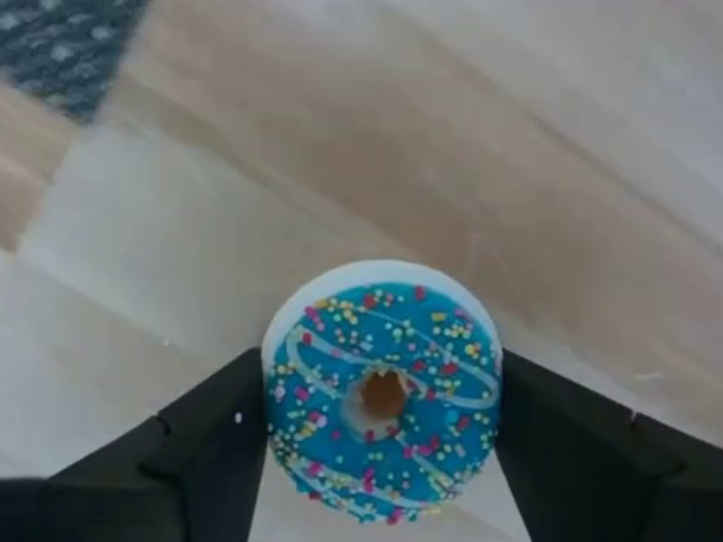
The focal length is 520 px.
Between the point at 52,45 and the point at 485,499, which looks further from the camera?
the point at 485,499

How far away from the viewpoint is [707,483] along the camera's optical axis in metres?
0.06

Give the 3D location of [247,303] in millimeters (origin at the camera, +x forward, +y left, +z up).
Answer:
(107, 24, -7)

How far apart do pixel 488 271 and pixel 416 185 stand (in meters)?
0.02

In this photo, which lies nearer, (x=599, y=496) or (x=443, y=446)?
(x=599, y=496)

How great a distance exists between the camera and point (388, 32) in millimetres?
98

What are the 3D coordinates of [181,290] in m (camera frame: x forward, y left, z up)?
(0.106, 0.038, -0.004)

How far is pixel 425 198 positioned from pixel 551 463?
0.173 ft

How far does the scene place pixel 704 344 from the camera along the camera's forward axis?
0.382 ft

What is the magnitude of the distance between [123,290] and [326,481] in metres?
0.06

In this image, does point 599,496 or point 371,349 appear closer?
point 599,496

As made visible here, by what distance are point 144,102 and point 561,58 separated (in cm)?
8.0

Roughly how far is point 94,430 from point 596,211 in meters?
0.12

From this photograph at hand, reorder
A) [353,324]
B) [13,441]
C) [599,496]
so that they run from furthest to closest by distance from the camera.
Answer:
[13,441], [353,324], [599,496]

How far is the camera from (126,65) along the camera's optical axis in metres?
0.10

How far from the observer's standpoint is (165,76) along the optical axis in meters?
0.10

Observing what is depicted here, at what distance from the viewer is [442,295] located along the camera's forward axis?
9.1 centimetres

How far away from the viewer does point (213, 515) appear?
0.07m

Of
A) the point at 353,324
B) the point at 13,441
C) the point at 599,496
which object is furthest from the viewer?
the point at 13,441

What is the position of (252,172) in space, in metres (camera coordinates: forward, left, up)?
(0.102, 0.022, 0.019)

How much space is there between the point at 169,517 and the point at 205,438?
1.3cm

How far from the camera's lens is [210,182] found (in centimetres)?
10.2

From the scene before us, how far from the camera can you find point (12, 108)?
0.314ft
